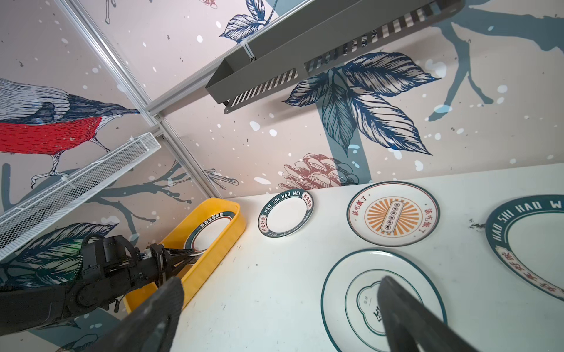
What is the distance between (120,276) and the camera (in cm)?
43.5

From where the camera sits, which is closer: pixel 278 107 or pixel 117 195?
pixel 278 107

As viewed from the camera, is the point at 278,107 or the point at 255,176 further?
the point at 255,176

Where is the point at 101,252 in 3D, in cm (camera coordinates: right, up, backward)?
(-38.4, -15.8, -42.1)

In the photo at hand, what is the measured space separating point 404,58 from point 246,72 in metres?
0.312

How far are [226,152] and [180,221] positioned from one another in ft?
1.005

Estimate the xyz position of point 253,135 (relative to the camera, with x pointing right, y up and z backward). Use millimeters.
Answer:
(-86, 113, -631)

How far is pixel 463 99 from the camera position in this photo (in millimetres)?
391

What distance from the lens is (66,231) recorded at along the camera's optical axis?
0.506 meters

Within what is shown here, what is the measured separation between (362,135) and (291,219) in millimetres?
286

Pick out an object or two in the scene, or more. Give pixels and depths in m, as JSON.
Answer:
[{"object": "dark-ringed plate", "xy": [286, 214], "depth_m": 0.602}, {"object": "sunburst plate", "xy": [394, 214], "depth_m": 0.438}, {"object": "emblem plate", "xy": [350, 289], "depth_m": 0.363}]

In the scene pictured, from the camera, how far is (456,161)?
45.5 cm

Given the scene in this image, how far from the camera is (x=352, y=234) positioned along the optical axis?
17.79 inches

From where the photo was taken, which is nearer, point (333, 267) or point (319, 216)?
point (333, 267)

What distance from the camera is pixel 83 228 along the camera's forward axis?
53.2 cm

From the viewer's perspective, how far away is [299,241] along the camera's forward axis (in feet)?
1.650

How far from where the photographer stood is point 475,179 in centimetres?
42.3

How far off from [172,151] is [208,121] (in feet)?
0.702
